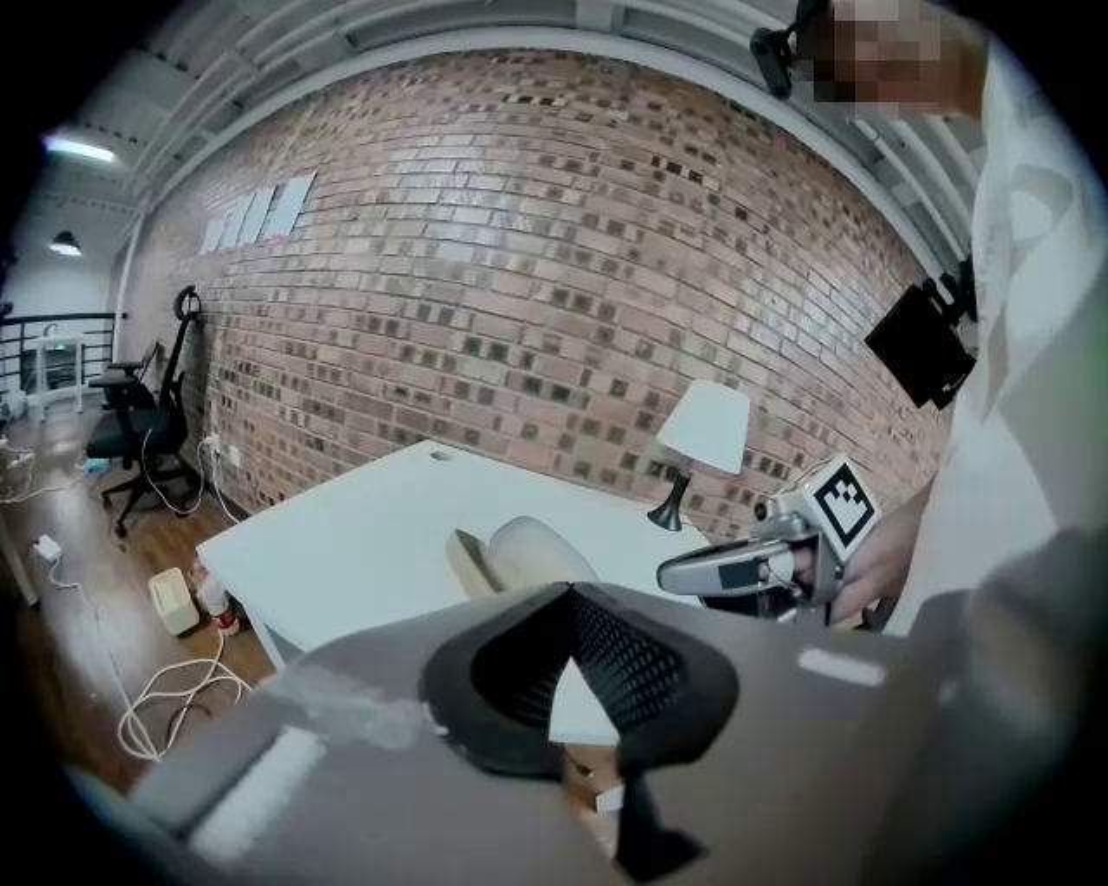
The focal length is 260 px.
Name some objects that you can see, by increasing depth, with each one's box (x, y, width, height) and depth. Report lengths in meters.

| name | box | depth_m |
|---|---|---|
| beige rounded object | [485, 516, 112, 74] | 0.324 |
| white table lamp | [647, 379, 103, 152] | 0.517 |

